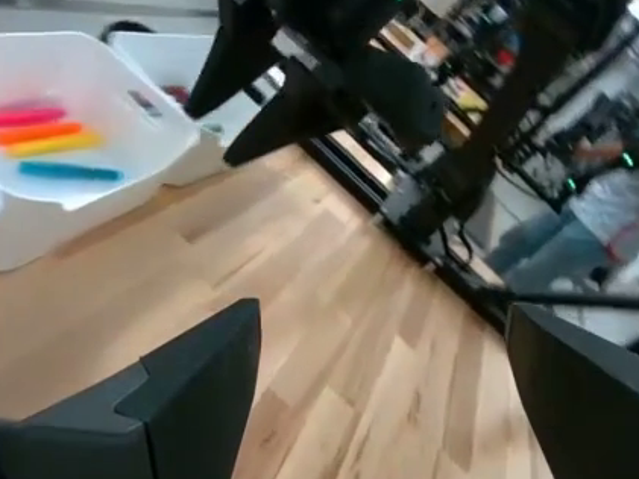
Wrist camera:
The pink-capped marker at (6, 117): still ahead of the fingertips after they advance 20 centimeters in the direction they face?
=> Yes.
In the tool frame, what's the up-or-down component of the offset to the pink-capped marker at (6, 117) from the tool axis (cm)?
=> up by 1.6
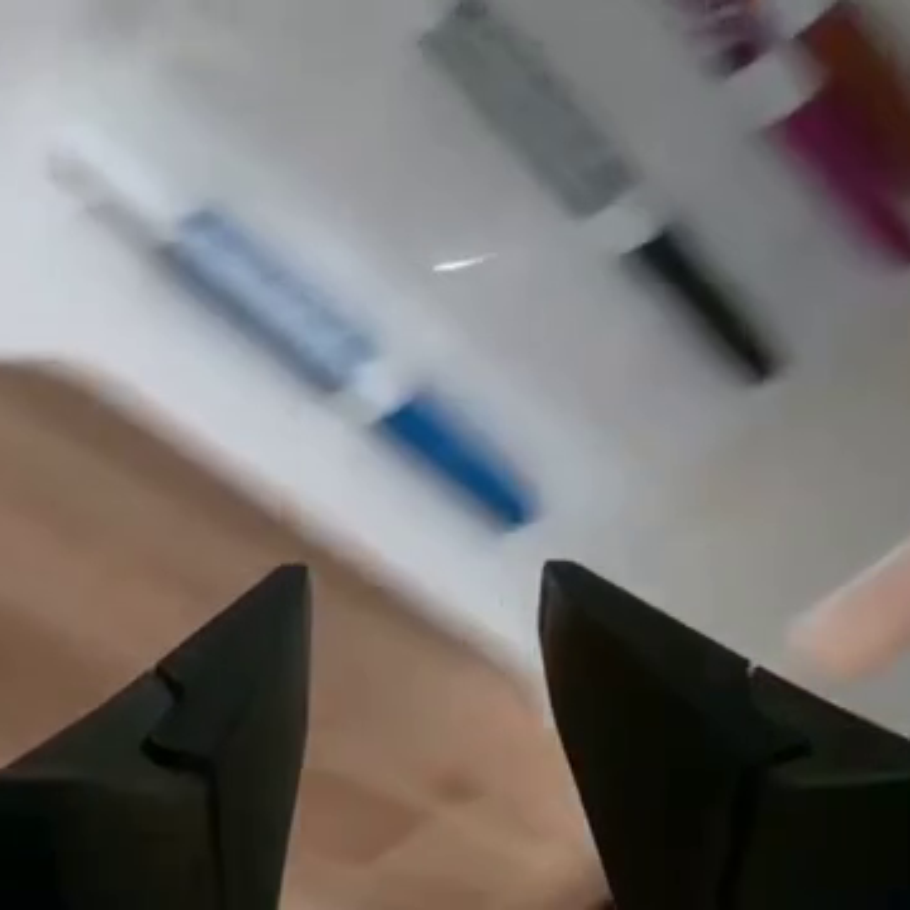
The purple marker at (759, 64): still ahead of the fingertips after they advance 17 centimeters in the direction they face?
=> No.
In the tool frame, what's the up-or-down component of the offset to the purple marker from the tool axis (cm)?
=> up by 7.1
